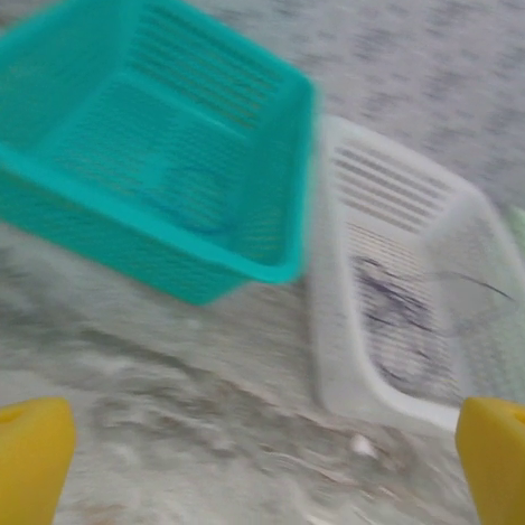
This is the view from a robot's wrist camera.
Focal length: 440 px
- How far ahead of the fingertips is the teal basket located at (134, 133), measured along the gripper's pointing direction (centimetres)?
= 41.4
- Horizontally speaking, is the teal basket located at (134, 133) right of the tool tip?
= no
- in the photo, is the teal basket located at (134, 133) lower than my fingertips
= no
